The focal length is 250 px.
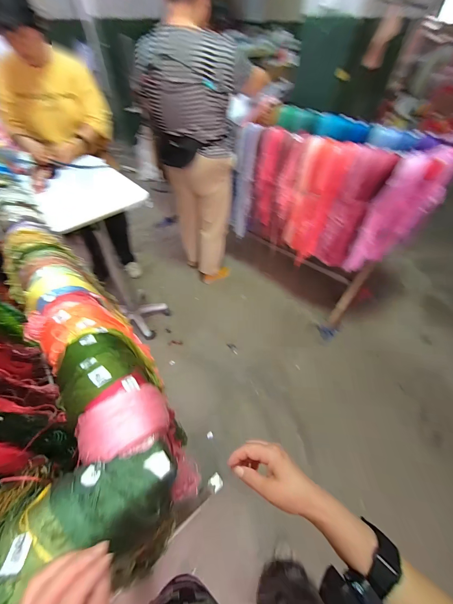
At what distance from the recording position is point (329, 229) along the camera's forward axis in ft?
3.888

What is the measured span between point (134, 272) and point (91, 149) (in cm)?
89.8

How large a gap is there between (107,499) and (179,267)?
1.750 m

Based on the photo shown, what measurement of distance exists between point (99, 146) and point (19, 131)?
0.337m

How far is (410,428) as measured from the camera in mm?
1181

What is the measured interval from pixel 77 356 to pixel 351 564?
0.428 m

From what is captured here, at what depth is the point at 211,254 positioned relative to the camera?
165.6 centimetres

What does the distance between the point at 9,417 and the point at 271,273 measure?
159.3cm

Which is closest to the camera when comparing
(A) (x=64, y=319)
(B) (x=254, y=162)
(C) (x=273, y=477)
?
(C) (x=273, y=477)

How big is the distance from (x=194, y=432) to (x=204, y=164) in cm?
133.0

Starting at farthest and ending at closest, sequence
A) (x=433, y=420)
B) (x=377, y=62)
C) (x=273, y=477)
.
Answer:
1. (x=377, y=62)
2. (x=433, y=420)
3. (x=273, y=477)

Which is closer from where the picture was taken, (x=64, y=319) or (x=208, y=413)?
(x=64, y=319)

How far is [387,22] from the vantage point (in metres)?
1.364

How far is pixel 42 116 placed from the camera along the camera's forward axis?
1.121 metres

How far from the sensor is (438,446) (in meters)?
1.078

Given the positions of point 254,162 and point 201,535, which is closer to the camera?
point 201,535

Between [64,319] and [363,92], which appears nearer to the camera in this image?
[64,319]

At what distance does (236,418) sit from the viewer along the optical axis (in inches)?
50.04

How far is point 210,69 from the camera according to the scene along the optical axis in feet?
3.126

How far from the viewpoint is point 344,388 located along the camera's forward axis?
1.460 meters

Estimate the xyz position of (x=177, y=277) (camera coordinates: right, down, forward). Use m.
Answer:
(-0.378, -0.190, 1.890)

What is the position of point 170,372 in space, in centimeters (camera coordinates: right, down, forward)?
(-32.8, 41.3, 142.7)

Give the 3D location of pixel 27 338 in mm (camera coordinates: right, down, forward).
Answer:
(-360, 66, 444)
